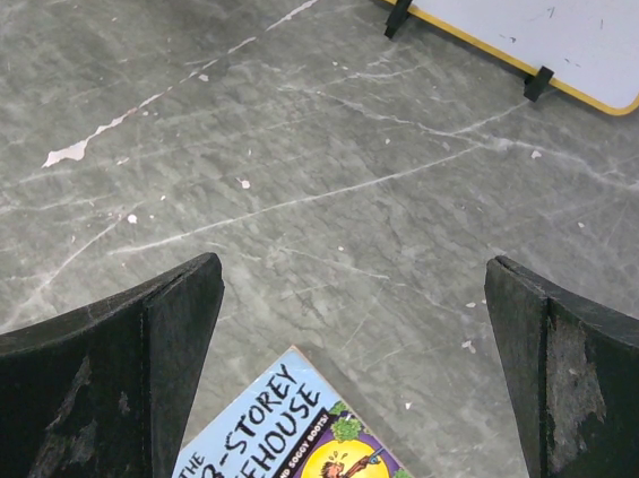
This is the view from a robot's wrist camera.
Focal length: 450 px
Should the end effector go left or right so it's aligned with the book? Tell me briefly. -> That's left.
